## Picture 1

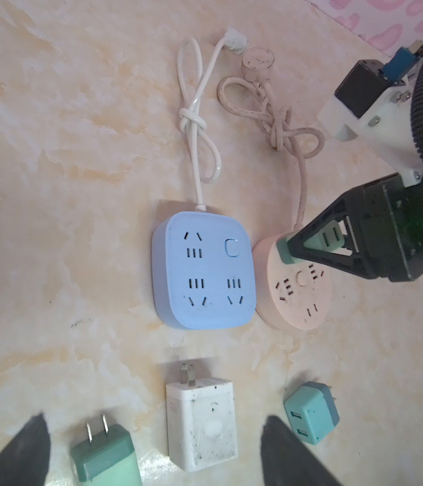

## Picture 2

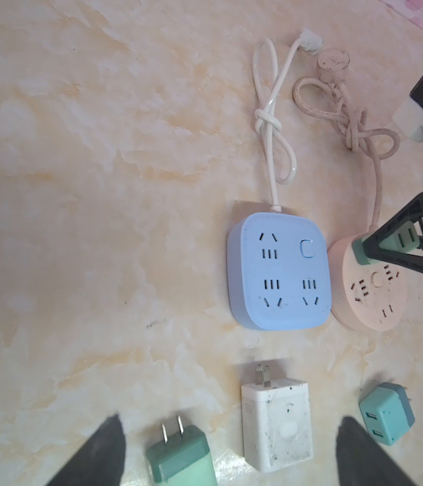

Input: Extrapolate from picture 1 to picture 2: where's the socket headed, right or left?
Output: right
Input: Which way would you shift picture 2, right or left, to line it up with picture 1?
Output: left
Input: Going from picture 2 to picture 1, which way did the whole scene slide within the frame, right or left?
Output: left
